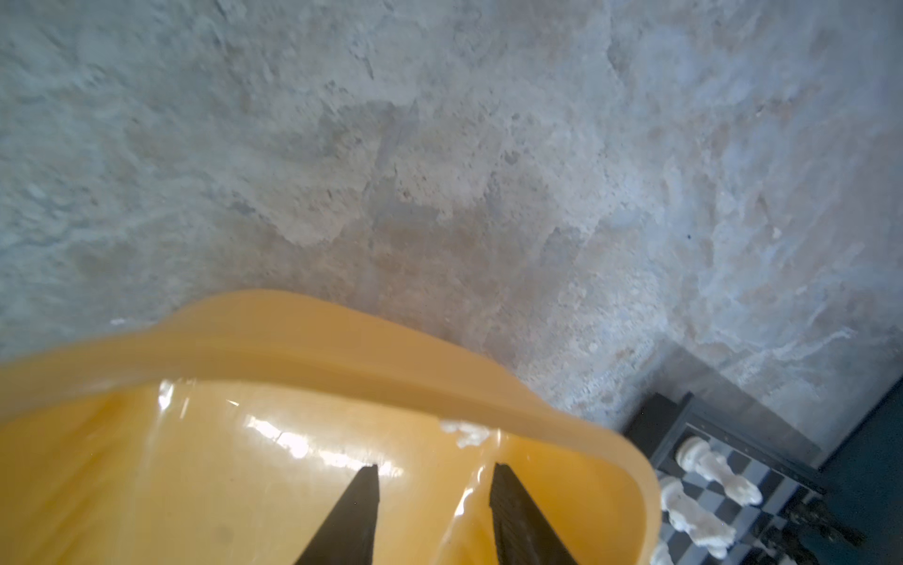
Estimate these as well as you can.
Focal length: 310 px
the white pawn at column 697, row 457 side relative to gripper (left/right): right
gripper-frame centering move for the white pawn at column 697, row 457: 13.5 cm right and 5.0 cm down
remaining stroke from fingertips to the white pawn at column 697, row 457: 4.7 cm
